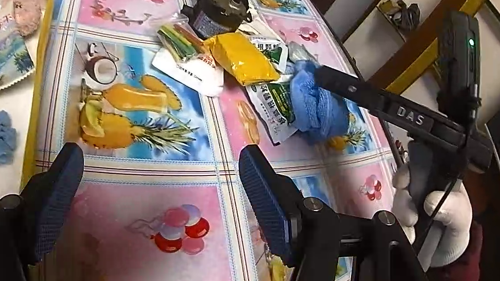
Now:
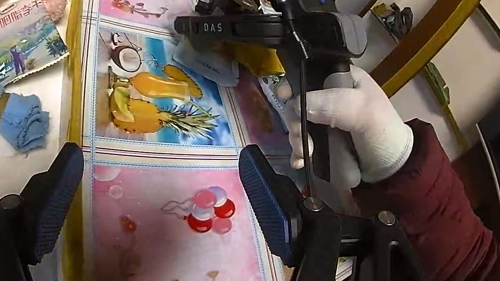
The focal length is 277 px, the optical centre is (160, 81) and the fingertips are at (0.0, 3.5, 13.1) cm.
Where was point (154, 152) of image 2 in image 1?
[124, 168]
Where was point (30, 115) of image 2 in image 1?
out of view
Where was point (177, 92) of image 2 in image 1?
[153, 104]
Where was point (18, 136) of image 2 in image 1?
out of view
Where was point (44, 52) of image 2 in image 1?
[13, 67]
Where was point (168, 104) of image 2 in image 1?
[143, 117]
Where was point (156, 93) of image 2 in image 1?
[131, 105]
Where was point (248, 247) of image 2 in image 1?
[222, 267]
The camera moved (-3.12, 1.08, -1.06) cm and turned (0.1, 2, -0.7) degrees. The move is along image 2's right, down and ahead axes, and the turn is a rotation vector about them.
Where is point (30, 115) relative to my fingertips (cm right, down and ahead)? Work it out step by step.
Same point in image 1: out of view, so can't triangulate
Depth by eye ~ 15.4 cm
Right of the camera ~ -7.9 cm
Down from the camera ~ 2.0 cm
Offset = (right, down, depth) - fingertips = (-7.9, 2.0, 15.4) - (0.0, 3.5, 13.1) = (-7.9, -1.5, 2.3) cm
Would the fingertips close on that exact spot? no
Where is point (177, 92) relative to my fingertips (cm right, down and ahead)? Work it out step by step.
Same point in image 1: (153, 104)
Lens distortion: small
Without the rotation = (153, 104) rotated by (-0.1, -2, 0.7) degrees = (143, 104)
Parallax in x = 143 - 177 = -34 px
Pixels from centre = 143 - 160 = -17 px
Depth = (focal length * move right - pixels from centre * move ahead) / parallax = (277 * (-3.12) - (-17) * (-1.06)) / (-34) = (-864.24 - 18.02) / (-34) = -882.26 / (-34) = 25.9 cm
Right of the camera = (x - centre x) * depth / focal length = (177 - 160) * 25.9 / 277 = 1.6 cm
Down from the camera = (y - centre y) * depth / focal length = (92 - 81) * 25.9 / 277 = 1.0 cm
Offset = (right, down, depth) - fingertips = (1.6, 1.0, 25.9) - (0.0, 3.5, 13.1) = (1.6, -2.5, 12.8) cm
Would the fingertips close on that exact spot? no
